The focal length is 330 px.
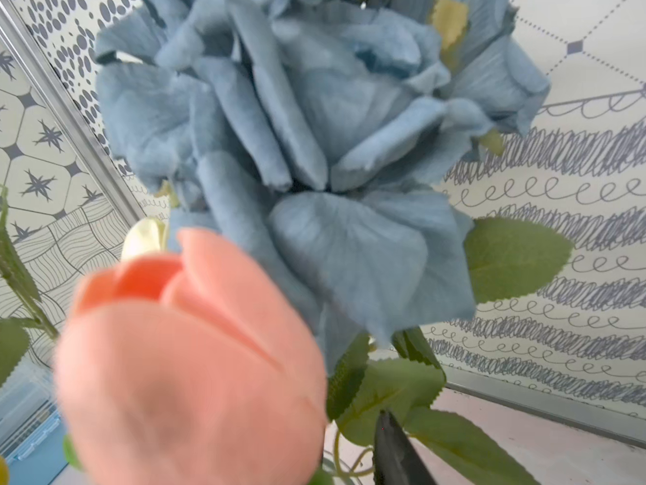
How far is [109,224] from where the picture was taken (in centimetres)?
61.1

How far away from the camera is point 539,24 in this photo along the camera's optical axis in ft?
0.647

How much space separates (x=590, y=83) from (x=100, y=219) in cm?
69.8

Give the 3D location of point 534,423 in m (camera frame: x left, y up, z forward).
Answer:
(-0.198, -0.158, 0.315)

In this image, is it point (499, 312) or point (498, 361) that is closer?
point (499, 312)

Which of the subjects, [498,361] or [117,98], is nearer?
[117,98]

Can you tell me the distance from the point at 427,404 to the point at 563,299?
215mm

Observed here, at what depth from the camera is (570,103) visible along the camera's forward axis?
0.686 ft

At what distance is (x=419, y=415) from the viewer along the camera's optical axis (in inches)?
5.33

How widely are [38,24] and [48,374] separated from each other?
1.562 ft

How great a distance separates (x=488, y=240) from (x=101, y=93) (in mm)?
133

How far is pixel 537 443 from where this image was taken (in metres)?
0.302

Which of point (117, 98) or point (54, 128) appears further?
point (54, 128)

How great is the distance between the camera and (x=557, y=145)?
225mm

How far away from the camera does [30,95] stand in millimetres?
511

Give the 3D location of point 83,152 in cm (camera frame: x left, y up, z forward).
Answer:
(42.1, 14.7, 56.0)

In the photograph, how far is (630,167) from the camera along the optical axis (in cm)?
21.1

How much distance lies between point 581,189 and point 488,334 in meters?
0.165

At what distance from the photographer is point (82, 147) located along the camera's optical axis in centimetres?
55.7

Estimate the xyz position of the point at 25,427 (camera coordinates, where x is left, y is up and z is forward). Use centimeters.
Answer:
(38.8, -22.5, 41.0)

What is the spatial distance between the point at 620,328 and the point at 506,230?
244mm

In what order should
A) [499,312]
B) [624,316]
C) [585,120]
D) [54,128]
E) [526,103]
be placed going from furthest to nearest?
[54,128]
[499,312]
[624,316]
[585,120]
[526,103]

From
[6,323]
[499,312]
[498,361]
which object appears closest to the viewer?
[6,323]
